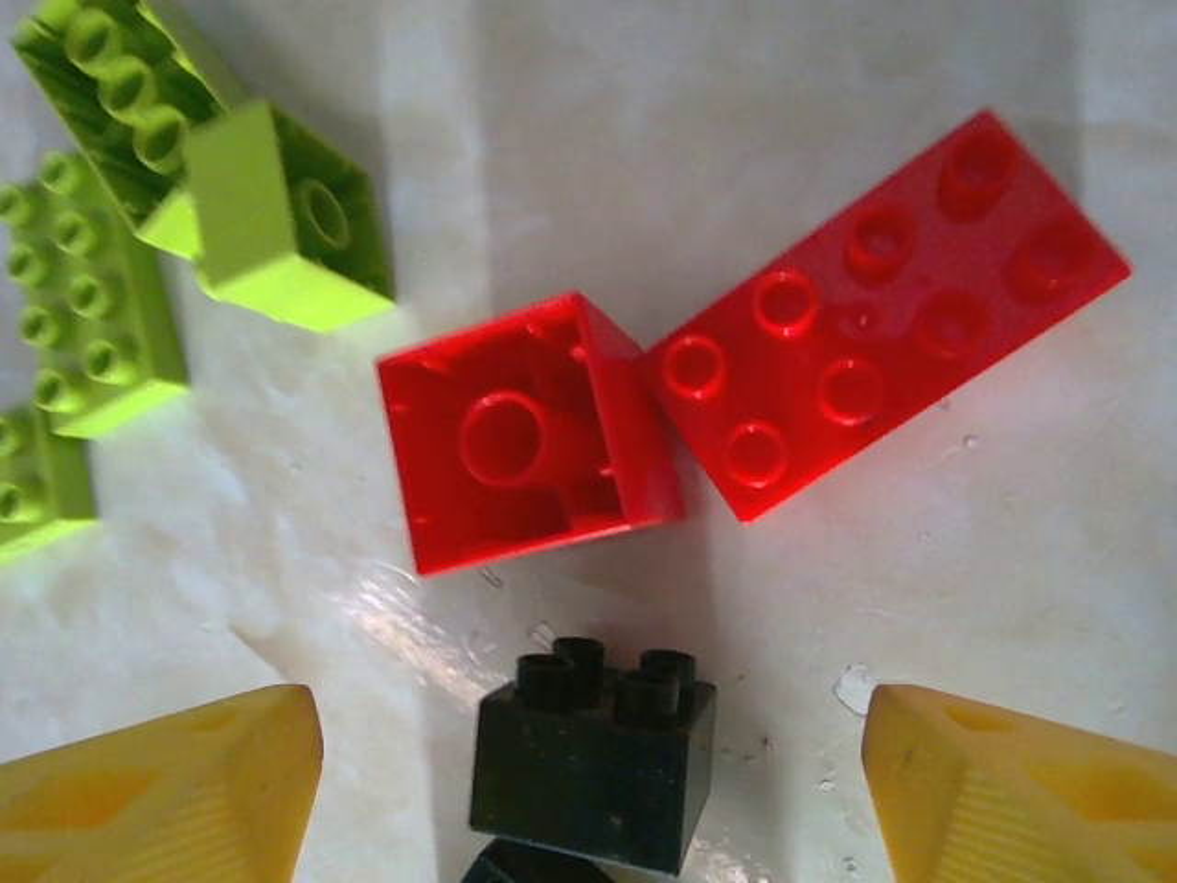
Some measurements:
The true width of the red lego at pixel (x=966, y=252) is 3.0cm.
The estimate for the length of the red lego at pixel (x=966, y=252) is 6.1cm.
